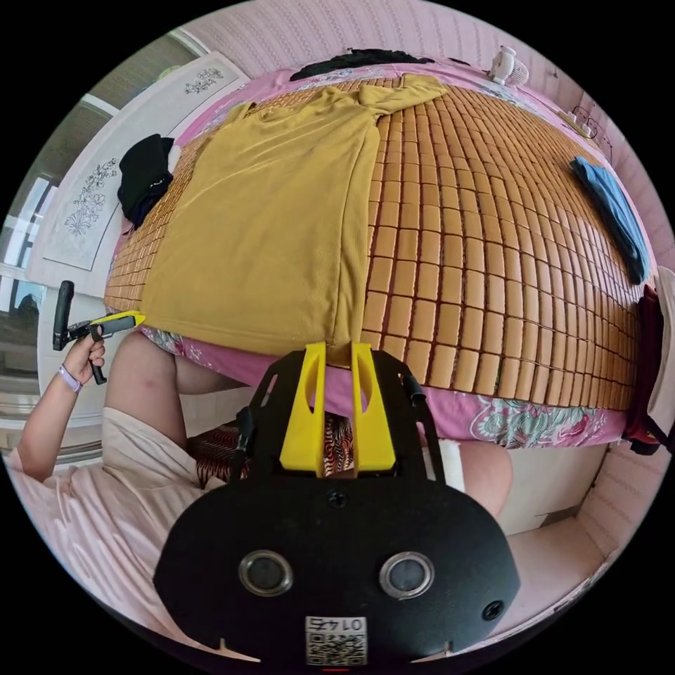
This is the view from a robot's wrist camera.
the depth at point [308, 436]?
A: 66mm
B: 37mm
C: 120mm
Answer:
A
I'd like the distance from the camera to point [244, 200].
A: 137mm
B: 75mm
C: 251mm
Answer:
C
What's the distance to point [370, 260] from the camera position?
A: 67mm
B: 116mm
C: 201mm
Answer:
C
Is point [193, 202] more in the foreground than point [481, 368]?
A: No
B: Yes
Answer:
A
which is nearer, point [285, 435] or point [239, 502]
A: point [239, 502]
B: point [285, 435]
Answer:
A
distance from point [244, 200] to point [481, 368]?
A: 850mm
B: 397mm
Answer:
B
